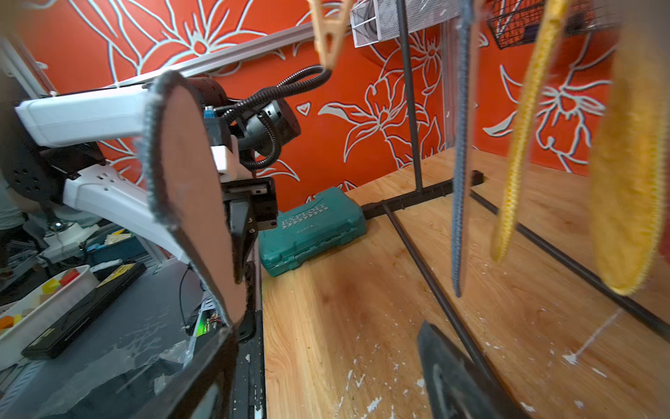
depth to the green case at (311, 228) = 20.5 in
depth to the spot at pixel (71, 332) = 20.3 in
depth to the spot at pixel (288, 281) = 19.0 in
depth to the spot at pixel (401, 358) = 12.0 in
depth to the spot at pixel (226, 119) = 8.8 in
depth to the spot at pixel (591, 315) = 11.2 in
